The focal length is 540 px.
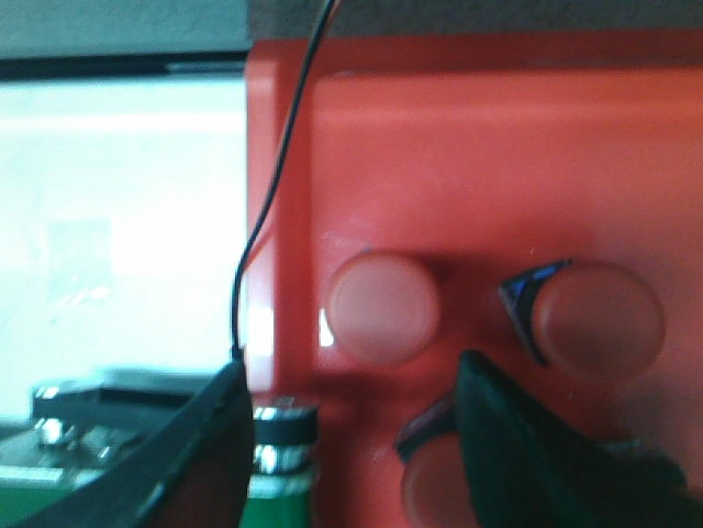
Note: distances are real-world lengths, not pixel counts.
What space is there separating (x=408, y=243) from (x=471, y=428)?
146mm

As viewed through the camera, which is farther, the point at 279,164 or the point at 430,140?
the point at 430,140

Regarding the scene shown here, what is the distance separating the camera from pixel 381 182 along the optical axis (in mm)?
248

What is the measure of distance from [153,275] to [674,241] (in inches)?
9.19

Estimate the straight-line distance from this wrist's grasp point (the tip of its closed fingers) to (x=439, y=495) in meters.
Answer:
0.067

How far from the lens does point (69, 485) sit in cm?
18.1

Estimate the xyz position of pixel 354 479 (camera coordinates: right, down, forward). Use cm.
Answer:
(0.3, 10.0, 23.9)

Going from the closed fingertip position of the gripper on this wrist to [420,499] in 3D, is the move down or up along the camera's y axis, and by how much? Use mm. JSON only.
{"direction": "down", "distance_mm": 43}

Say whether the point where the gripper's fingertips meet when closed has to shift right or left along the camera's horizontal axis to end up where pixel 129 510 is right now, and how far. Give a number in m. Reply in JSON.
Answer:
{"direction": "left", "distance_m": 0.029}

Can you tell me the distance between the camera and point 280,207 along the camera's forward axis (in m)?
0.224

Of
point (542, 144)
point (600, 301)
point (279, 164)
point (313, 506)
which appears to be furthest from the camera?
point (542, 144)

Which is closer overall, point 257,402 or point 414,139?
point 257,402

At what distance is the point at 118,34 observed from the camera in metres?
0.243

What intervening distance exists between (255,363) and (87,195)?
121 millimetres

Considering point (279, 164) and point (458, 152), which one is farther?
point (458, 152)

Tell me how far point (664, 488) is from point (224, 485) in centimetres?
6.6

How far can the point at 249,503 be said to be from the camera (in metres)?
0.175

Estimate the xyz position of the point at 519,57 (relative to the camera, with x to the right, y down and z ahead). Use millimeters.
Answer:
(75, -84, 238)

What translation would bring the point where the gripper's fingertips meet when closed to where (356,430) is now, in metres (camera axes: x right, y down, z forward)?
(0.001, 0.047, 0.124)

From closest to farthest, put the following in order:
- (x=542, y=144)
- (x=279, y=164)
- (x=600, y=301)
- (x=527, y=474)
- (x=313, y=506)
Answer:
(x=527, y=474) < (x=600, y=301) < (x=313, y=506) < (x=279, y=164) < (x=542, y=144)

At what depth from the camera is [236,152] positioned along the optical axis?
0.256m

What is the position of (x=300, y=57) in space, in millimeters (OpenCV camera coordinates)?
(-20, -81, 227)

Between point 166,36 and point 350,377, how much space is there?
6.78 inches

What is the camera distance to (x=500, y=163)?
0.244 metres

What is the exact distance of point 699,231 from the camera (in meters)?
0.234

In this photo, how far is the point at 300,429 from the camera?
0.179 metres

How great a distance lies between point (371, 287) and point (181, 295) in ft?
0.391
